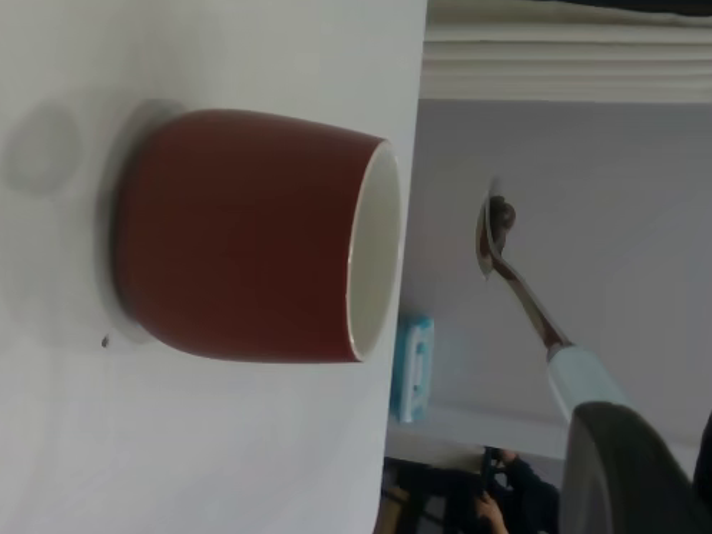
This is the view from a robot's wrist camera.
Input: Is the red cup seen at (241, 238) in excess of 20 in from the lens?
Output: No
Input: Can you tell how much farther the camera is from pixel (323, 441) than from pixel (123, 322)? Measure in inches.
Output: 11.6
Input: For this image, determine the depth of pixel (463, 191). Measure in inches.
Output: 60.7
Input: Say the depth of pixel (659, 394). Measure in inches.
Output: 60.0
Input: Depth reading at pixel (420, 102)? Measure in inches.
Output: 60.5
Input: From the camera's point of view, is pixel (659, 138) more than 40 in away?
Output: Yes
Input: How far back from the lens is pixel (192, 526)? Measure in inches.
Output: 16.0
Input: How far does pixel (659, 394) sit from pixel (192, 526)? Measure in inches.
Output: 50.0
